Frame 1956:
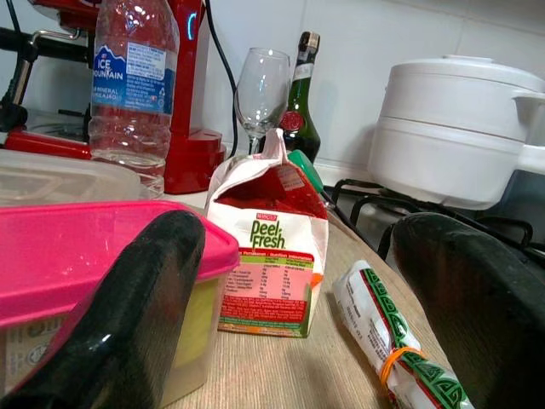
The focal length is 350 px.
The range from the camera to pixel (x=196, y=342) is 13 cm.
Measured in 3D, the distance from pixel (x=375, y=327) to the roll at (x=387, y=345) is 1 cm.
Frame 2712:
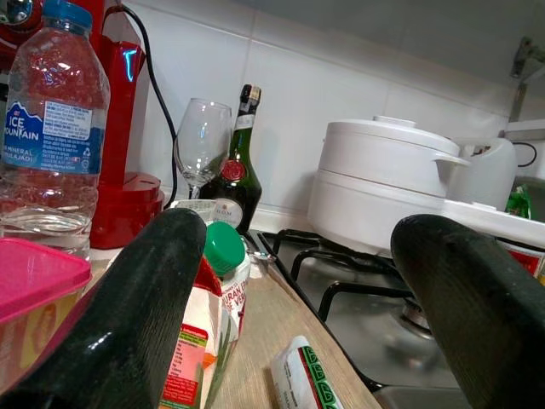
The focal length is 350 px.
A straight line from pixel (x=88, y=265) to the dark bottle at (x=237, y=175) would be 35 cm long.
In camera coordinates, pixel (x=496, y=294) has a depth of 6 cm.
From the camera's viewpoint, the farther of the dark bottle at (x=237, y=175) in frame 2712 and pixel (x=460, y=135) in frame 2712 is pixel (x=460, y=135) in frame 2712.
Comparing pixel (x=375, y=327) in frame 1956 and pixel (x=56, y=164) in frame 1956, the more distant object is pixel (x=56, y=164) in frame 1956.
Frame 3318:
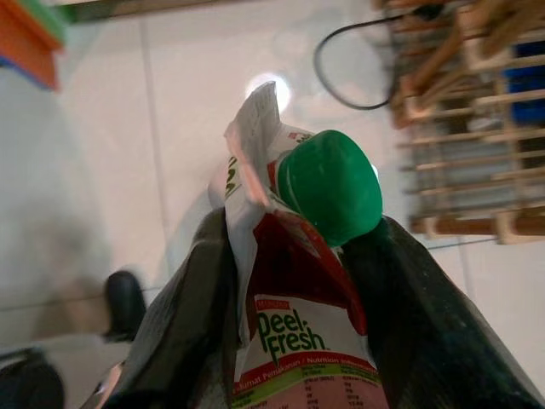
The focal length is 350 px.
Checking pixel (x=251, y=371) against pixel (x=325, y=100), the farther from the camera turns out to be pixel (x=325, y=100).
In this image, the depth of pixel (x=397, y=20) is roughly 70 cm.
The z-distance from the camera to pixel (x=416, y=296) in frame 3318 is 6 cm.
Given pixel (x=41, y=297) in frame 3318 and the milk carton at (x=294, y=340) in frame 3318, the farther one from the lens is pixel (x=41, y=297) in frame 3318.
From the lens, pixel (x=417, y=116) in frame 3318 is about 60 cm away.
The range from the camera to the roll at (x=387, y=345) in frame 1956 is 16 cm.
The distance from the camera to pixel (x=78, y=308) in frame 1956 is 6 cm.
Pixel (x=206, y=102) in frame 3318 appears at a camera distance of 70 cm.
